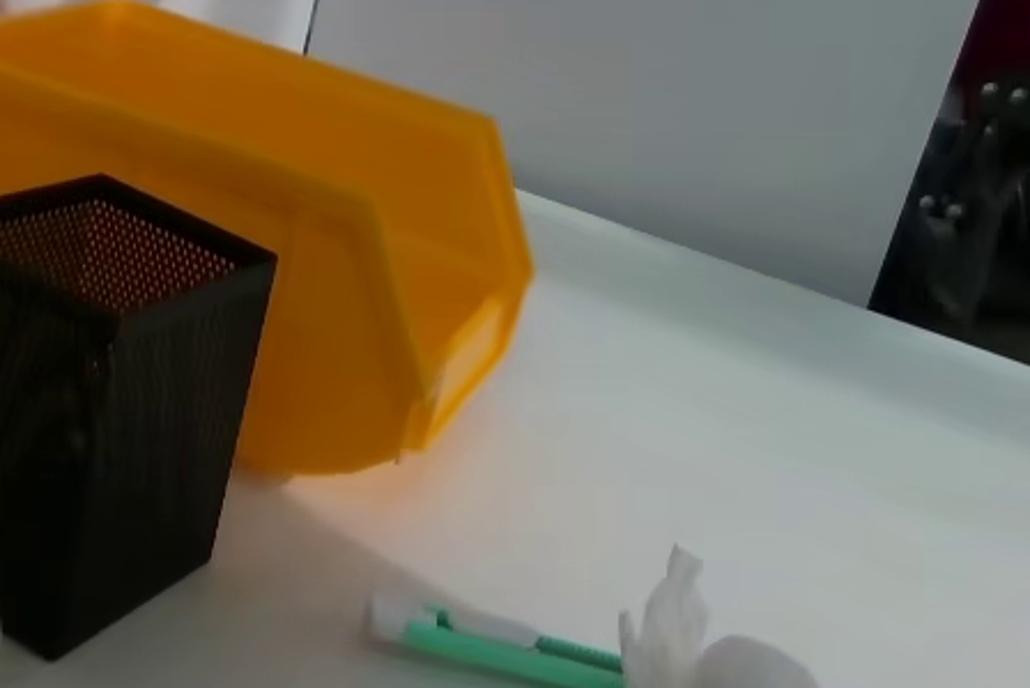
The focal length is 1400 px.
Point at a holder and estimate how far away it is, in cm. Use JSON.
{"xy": [77, 399], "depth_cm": 36.7}
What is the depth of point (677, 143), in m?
0.900
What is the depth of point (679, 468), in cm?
59.4
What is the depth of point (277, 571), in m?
0.457
